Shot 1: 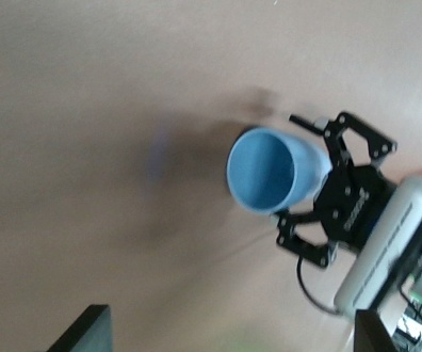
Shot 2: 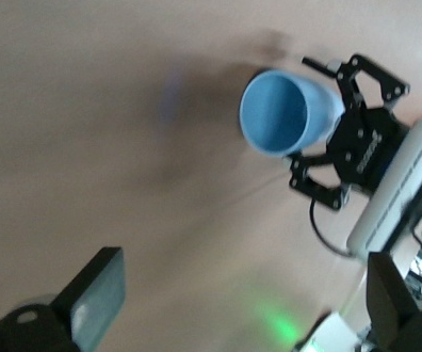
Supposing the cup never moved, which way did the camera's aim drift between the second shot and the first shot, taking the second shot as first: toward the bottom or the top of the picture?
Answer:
the top
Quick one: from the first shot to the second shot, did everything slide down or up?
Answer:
up
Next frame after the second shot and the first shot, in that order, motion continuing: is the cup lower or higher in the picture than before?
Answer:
lower
